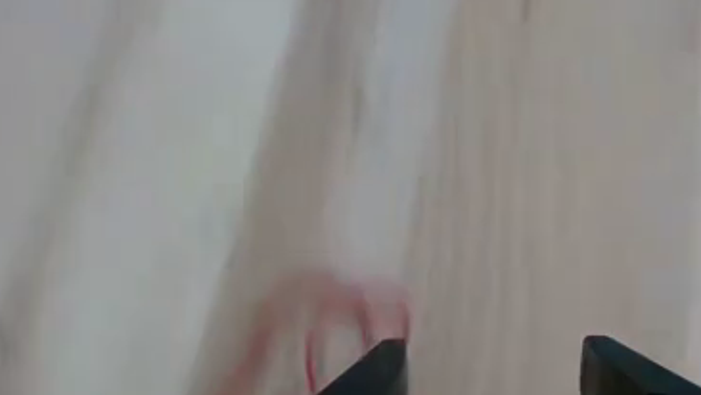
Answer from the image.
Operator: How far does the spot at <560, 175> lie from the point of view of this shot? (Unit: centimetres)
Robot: It's roughly 21 centimetres from the lens.
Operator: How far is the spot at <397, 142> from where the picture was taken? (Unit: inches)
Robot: 8 inches.
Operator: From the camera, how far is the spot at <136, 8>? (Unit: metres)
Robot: It's 0.21 metres away.
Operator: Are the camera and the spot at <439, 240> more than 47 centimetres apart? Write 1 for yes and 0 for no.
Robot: 0
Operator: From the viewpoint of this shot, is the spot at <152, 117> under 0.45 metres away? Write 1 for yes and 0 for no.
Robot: 1
